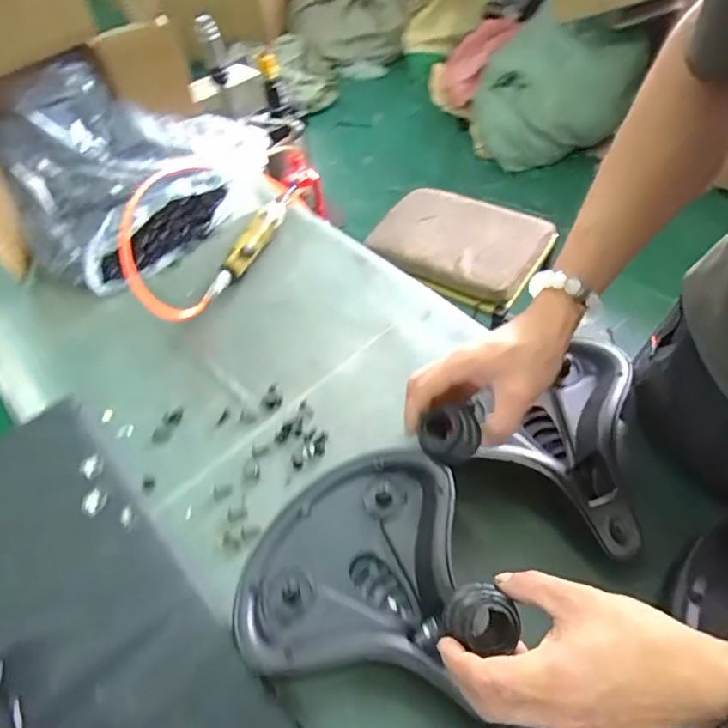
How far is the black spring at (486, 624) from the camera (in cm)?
34.8
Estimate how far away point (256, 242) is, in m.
0.847
